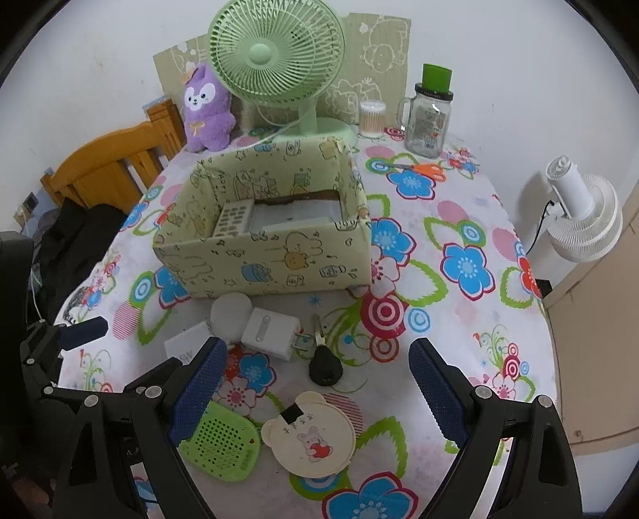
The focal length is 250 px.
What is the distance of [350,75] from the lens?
404mm

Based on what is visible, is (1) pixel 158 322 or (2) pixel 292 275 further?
(1) pixel 158 322

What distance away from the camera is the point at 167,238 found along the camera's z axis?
8.13 inches

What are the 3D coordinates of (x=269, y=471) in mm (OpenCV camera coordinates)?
(-44, 180, 167)

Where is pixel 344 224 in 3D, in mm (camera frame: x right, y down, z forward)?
(20, -36, 183)

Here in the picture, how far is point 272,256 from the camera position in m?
0.203

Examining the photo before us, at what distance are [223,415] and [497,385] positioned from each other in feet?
0.919

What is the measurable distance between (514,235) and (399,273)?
0.756 feet

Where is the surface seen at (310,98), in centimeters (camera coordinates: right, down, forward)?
(-1.1, -27.3, 31.4)

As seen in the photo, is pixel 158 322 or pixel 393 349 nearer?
pixel 393 349

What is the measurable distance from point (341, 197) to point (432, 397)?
0.258 meters

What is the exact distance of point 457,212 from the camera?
0.324 metres

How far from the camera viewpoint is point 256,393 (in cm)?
21.0

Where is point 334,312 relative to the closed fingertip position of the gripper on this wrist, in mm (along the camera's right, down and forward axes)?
(16, 4, 124)

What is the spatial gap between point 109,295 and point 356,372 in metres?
0.376

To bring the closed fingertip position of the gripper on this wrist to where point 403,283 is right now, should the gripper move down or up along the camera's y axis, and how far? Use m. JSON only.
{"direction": "up", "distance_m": 0.025}

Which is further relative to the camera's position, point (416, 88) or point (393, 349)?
point (416, 88)

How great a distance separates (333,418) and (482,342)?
17.7 centimetres

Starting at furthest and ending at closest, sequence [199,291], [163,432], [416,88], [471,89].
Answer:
1. [471,89]
2. [416,88]
3. [199,291]
4. [163,432]

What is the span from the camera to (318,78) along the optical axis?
0.270 metres

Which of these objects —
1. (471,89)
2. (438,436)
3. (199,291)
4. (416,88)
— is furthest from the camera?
(471,89)

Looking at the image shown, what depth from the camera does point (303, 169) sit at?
0.964 feet

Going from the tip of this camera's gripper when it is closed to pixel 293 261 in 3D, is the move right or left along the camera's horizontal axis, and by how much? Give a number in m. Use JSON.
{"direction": "left", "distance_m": 0.022}

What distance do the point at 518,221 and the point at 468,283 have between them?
696 mm

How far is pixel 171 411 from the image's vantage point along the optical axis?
2.37 inches

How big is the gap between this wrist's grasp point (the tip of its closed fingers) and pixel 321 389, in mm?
109

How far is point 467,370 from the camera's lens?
8.04 inches
